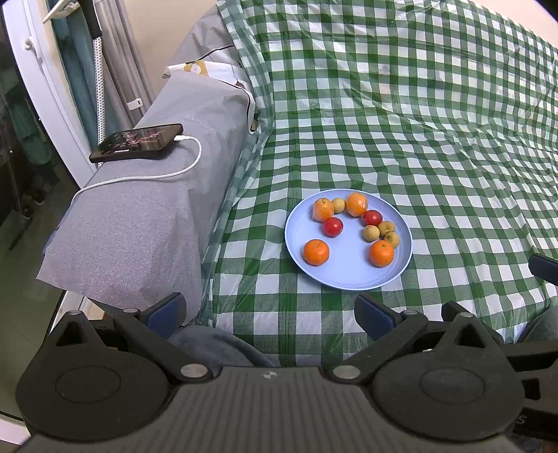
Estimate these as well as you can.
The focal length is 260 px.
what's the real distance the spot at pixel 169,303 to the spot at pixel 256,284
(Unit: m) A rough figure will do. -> 0.24 metres
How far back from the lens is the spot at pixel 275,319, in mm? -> 326 millimetres
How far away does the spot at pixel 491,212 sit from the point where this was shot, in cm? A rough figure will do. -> 39 centimetres
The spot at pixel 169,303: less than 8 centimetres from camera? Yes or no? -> no
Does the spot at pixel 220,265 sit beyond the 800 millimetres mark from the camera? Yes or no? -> no
